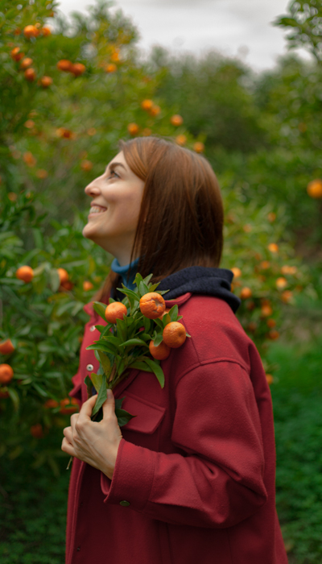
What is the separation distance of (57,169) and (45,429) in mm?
2031

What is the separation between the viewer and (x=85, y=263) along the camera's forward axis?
6.08 ft

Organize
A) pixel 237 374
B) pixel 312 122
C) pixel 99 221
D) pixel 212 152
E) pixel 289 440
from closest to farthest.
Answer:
pixel 237 374 → pixel 99 221 → pixel 289 440 → pixel 312 122 → pixel 212 152

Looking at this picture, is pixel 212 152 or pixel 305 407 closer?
pixel 305 407

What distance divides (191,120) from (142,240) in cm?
813

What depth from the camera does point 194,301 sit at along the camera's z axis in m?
1.04

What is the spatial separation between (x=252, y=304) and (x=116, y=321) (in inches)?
60.9

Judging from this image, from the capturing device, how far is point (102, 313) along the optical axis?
3.42ft

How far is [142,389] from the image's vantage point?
3.31 feet

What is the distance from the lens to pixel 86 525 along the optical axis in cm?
106

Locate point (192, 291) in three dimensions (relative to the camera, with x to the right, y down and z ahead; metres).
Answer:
(0.08, 0.02, 1.04)

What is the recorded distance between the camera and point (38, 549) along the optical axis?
7.06ft

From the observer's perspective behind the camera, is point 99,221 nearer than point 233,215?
Yes

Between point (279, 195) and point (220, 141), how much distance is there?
16.6 feet

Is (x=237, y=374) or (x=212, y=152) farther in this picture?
(x=212, y=152)

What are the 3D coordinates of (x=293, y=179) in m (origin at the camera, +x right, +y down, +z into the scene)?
(1.50, -1.16, 4.70)

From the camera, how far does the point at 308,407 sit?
3.58m

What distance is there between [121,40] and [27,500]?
10.8ft

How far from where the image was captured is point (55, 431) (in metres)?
2.71

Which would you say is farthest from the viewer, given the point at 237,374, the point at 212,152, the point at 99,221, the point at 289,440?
the point at 212,152

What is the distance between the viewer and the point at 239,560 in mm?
955

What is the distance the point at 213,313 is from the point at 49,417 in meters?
1.18

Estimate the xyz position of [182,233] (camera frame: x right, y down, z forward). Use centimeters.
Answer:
(6, -14, 117)
